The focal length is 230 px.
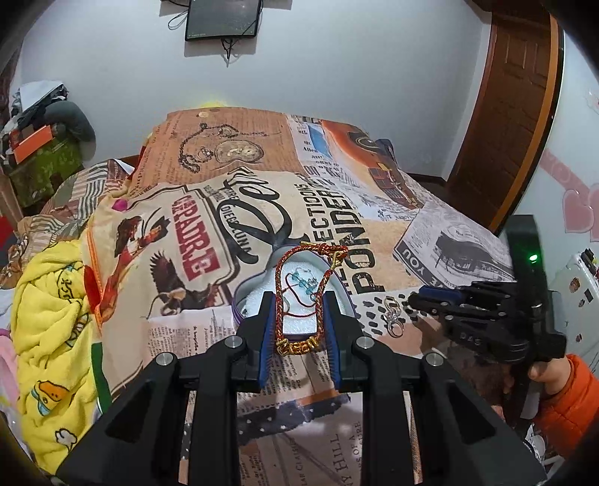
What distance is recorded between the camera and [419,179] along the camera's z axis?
75.81 inches

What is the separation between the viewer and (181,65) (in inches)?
35.22

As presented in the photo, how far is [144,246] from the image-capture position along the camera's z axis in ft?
0.85

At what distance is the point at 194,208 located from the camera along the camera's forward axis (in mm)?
287

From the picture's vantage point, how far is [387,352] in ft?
0.23

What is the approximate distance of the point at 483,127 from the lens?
1337 mm

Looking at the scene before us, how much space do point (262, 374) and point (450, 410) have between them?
6.2cm

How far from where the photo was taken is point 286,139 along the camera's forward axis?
2.046ft

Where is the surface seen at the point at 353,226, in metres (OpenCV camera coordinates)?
(0.070, -0.019, 0.298)

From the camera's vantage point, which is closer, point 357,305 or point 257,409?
point 257,409

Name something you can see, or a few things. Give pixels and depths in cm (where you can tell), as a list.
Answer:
- open purple tin (240, 299): 18.2 cm
- red-and-gold braided bracelet (300, 295)

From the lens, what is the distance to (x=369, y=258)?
0.28 meters

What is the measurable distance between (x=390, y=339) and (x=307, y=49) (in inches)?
58.64

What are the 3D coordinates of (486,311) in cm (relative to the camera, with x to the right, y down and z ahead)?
(16.3, 6.2, 14.5)

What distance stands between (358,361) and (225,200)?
271 millimetres

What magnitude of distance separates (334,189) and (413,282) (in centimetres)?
20.8

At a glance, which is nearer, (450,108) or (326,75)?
(326,75)
